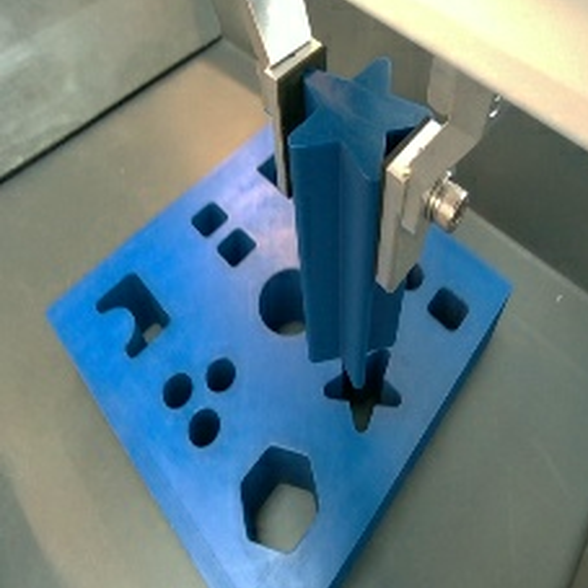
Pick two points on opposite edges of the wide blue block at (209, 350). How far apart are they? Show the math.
True size ~ 24.1 cm
Opposite edges: (88, 277), (407, 471)
Size in pixels = sqrt((407 - 88)**2 + (471 - 277)**2) = 373 px
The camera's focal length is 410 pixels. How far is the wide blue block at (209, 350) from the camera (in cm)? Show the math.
Distance from the camera = focal length * true size / size in pixels = 410 * 24.1 / 373 = 26.5 cm
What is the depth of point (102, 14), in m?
0.463
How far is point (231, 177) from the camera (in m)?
0.337
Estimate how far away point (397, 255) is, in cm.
12.1
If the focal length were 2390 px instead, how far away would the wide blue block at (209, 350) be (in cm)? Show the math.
Distance from the camera = focal length * true size / size in pixels = 2390 * 24.1 / 373 = 154.4 cm
